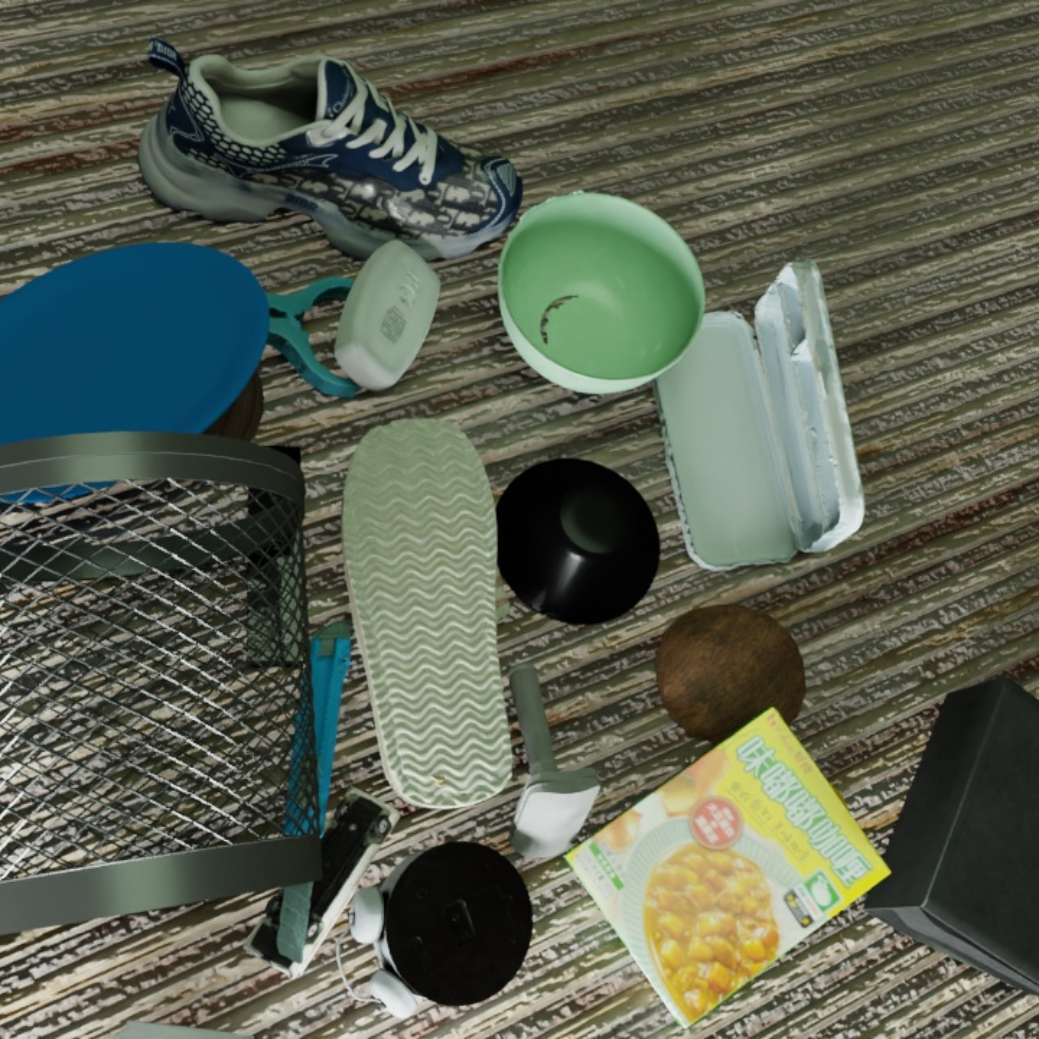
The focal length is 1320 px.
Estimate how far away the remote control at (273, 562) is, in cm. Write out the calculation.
Edge pixels: (270, 446), (276, 664)
Physical size across the line of sight ≈ 14.2 cm
Apparent size = √((276 - 270)² + (664 - 446)²) = 218 px
Distance from the camera = focal length · physical size / apparent size = 1320 · 14.2 / 218 = 86.0 cm
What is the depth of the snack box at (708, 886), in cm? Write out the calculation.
Edge pixels: (623, 944), (836, 791)
Physical size across the line of sight ≈ 16.9 cm
Apparent size = √((836 - 623)² + (944 - 791)²) = 262 px
Distance from the camera = focal length · physical size / apparent size = 1320 · 16.9 / 262 = 85.1 cm
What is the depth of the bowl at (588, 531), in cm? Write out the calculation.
Edge pixels: (578, 459), (578, 625)
Physical size across the line of sight ≈ 11.4 cm
Apparent size = 625 - 459 = 166 px
Distance from the camera = focal length · physical size / apparent size = 1320 · 11.4 / 166 = 90.7 cm
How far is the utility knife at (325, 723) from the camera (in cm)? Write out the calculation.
Edge pixels: (334, 622), (289, 959)
Physical size across the line of sight ≈ 20.6 cm
Apparent size = √((334 - 289)² + (959 - 622)²) = 340 px
Distance from the camera = focal length · physical size / apparent size = 1320 · 20.6 / 340 = 80.0 cm
